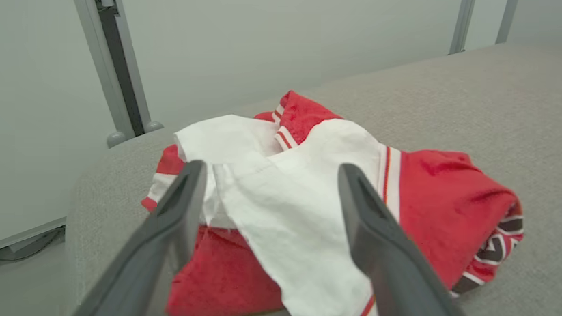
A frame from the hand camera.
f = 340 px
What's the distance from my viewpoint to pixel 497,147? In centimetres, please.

Pixel 497,147 sits about 37.0 centimetres away.

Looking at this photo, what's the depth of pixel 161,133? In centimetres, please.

I'd say 46.7 centimetres.

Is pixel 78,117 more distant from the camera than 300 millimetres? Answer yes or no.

Yes.

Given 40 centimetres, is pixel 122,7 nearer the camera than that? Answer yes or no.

No.

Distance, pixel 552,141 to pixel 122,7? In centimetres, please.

They're about 69.8 centimetres apart.

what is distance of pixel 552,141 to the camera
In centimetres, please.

Looks like 37.8 centimetres.

